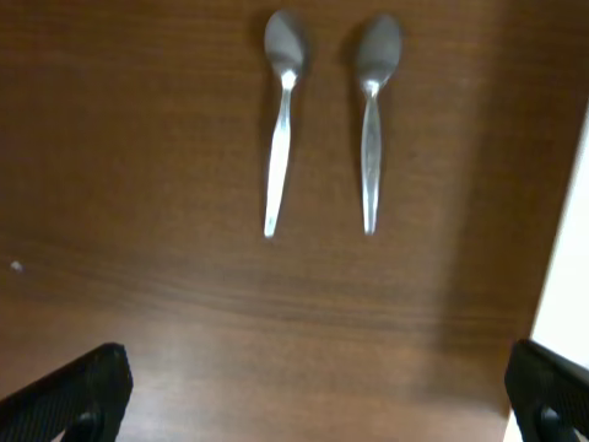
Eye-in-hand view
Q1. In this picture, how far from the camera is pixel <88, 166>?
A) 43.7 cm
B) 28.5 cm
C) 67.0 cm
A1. B) 28.5 cm

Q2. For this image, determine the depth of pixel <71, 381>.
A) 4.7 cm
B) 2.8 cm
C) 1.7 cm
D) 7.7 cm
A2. D) 7.7 cm

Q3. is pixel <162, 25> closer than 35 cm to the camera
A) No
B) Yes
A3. B) Yes

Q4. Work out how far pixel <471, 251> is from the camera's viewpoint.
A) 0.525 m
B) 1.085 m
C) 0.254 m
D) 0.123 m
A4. C) 0.254 m

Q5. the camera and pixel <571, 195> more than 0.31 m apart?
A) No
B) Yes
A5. A) No

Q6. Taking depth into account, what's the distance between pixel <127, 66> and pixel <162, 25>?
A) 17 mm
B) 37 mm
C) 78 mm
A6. B) 37 mm

